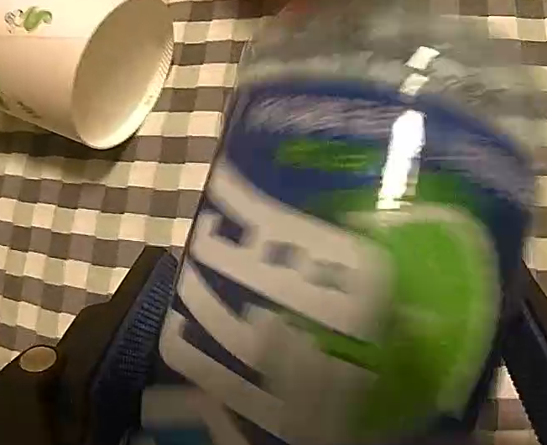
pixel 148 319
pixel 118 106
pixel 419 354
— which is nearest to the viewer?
pixel 419 354

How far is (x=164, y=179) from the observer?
0.170 metres

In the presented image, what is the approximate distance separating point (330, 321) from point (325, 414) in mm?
15

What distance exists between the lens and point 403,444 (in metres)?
0.076

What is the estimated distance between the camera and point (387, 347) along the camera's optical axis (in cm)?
7.7

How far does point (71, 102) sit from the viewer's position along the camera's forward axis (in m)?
0.136

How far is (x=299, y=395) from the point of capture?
0.077 m

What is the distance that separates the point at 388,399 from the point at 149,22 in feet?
0.437

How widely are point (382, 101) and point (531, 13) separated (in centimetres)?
10.6

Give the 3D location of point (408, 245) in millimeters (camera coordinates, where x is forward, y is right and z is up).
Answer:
(77, 20, -4)

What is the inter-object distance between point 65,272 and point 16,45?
0.078 meters

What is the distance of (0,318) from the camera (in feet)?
0.577

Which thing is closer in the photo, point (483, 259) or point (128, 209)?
point (483, 259)

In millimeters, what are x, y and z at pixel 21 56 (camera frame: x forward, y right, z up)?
(134, -76, 45)

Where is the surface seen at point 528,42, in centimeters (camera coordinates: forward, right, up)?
(14.5, 8.2, 5.6)

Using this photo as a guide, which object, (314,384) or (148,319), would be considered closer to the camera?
(314,384)

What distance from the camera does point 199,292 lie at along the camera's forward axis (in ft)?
0.291

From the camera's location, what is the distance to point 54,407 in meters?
0.076

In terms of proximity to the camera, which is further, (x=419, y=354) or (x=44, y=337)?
(x=44, y=337)

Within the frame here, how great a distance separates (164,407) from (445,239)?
56 mm

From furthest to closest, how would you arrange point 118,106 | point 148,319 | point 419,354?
point 118,106, point 148,319, point 419,354

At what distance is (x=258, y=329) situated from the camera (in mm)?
81
